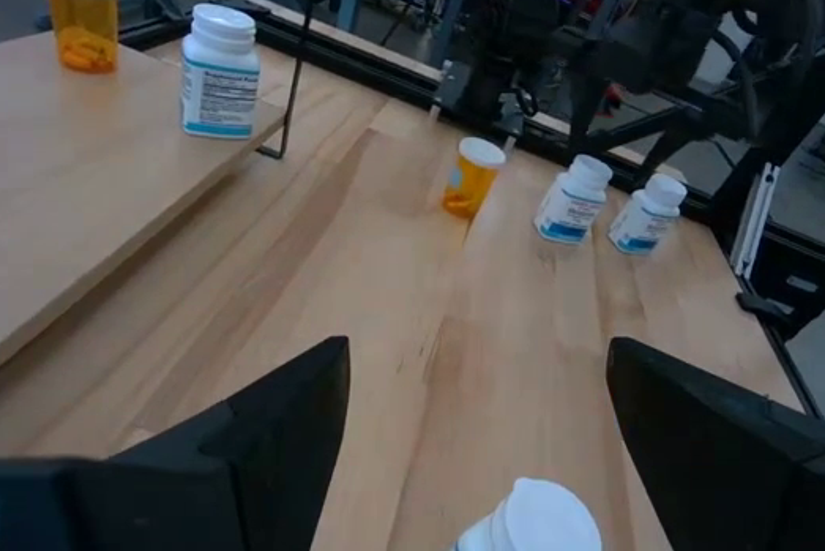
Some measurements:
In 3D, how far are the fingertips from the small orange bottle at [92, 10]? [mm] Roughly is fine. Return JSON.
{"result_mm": 417}
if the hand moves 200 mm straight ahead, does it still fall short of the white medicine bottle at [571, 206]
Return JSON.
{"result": true}
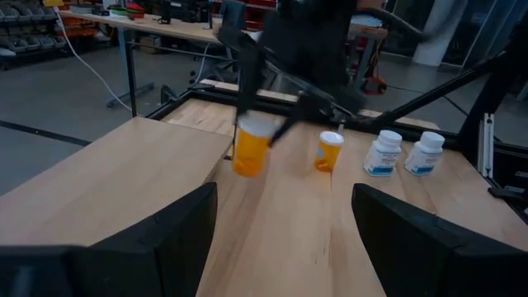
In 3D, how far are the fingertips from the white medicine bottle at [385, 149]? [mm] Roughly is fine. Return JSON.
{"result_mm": 439}
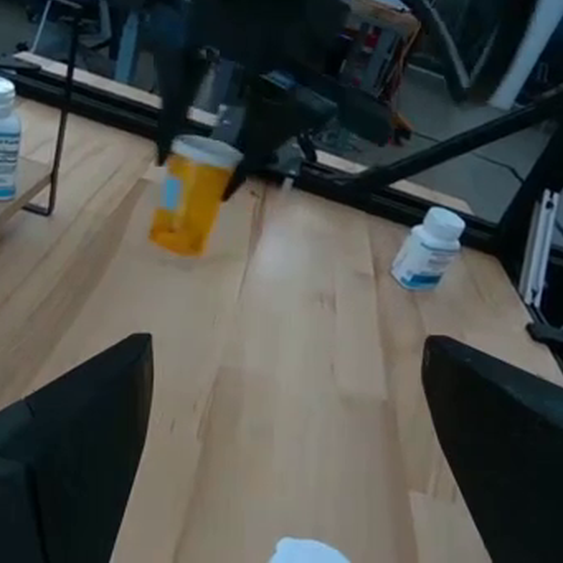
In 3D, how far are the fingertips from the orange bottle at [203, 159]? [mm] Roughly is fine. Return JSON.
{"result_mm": 235}
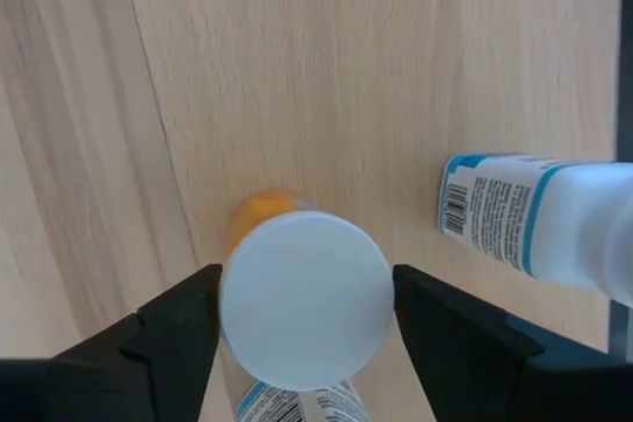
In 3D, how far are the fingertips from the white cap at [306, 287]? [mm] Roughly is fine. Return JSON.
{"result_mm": 20}
